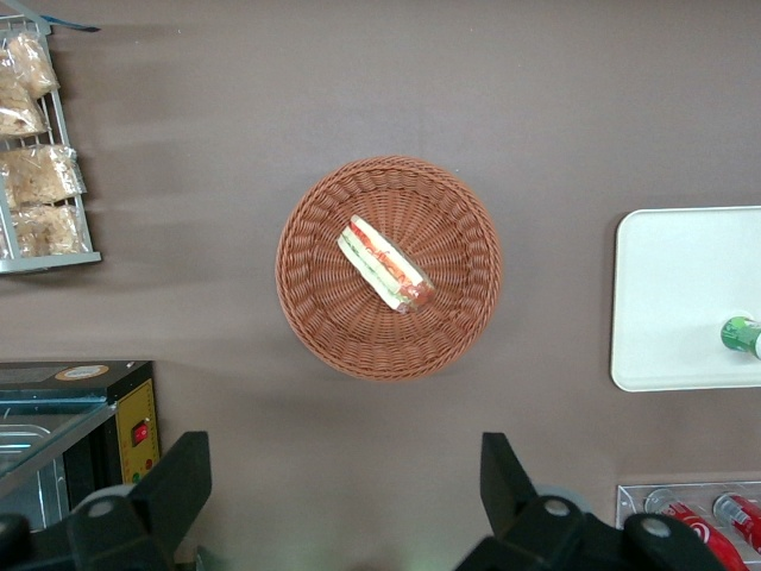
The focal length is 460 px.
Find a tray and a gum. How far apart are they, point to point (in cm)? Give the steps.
Tray: at (678, 297), depth: about 64.1 cm
Gum: at (741, 336), depth: about 61.3 cm
Offset in the image plane: about 8.4 cm
Depth offset = 64.1 - 61.3 = 2.8 cm
Total distance = sqrt(offset in the image plane^2 + depth offset^2) = sqrt(8.4^2 + 2.8^2) = 8.9 cm
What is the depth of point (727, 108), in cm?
60.6
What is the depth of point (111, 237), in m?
0.613
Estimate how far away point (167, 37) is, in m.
0.575
